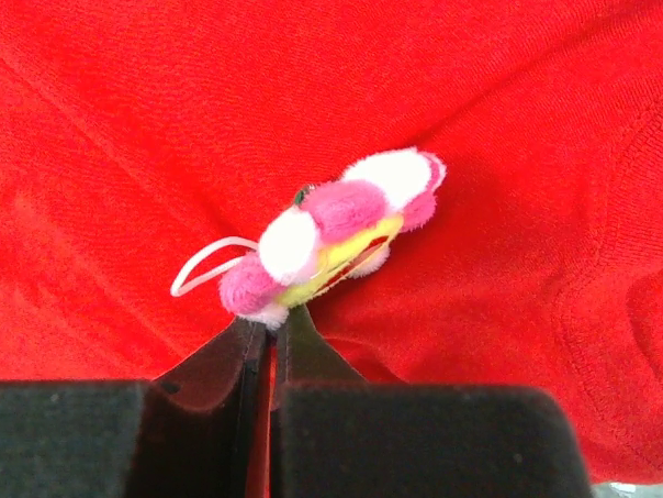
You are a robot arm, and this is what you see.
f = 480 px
Could you estimate how far point (149,180) is from the camera?
=> 5.3 in
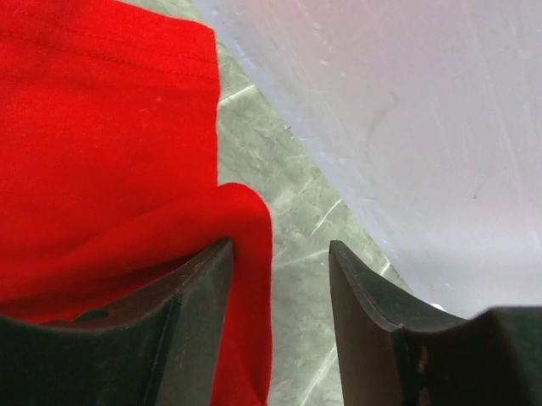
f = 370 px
Could you estimate how far point (222,210) is from the camera?
=> 5.7 in
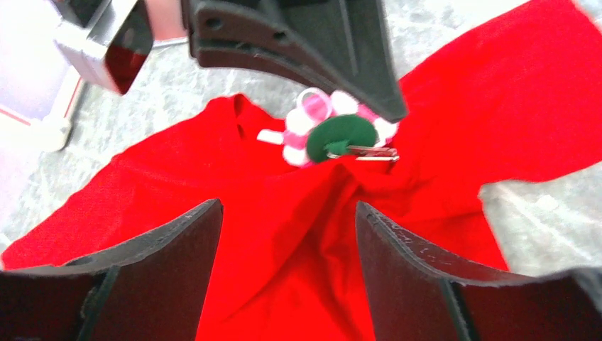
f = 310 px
Could you estimate how far point (523,205) is from the camera?
=> 8.6 in
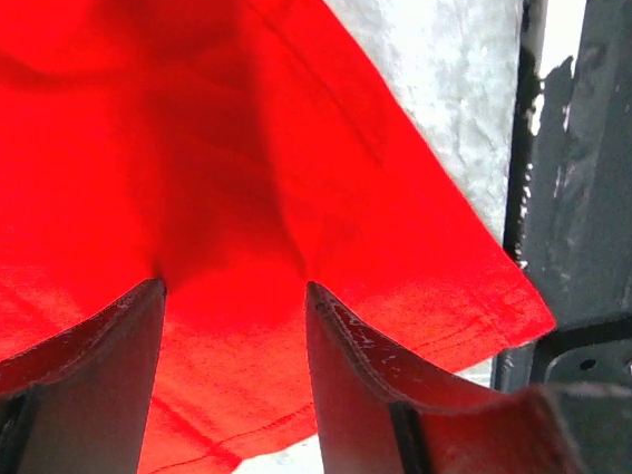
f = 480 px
Could you estimate how far point (307,247) is from the camera?
=> 5.9 in
